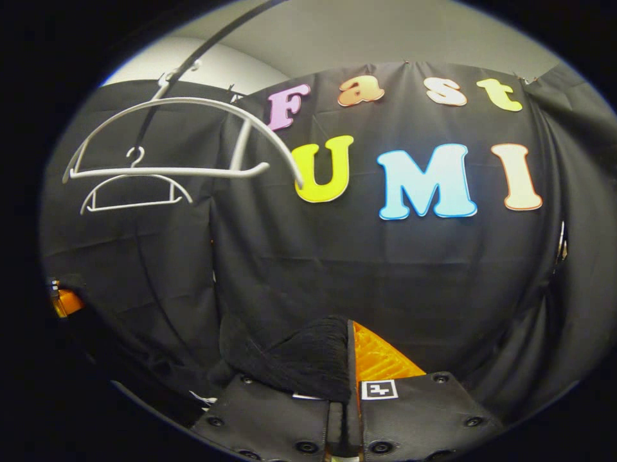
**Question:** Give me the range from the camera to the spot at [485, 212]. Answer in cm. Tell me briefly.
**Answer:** The z-distance from the camera to the spot at [485, 212] is 49cm.

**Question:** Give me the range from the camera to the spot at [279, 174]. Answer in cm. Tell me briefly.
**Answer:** The z-distance from the camera to the spot at [279, 174] is 89cm.

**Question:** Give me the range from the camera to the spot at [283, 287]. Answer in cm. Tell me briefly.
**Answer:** The z-distance from the camera to the spot at [283, 287] is 83cm.

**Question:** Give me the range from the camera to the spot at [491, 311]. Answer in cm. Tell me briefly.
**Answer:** The z-distance from the camera to the spot at [491, 311] is 45cm.

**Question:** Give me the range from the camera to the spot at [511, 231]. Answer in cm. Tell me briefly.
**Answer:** The z-distance from the camera to the spot at [511, 231] is 43cm.

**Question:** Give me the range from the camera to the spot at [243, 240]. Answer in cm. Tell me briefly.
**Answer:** The z-distance from the camera to the spot at [243, 240] is 95cm.

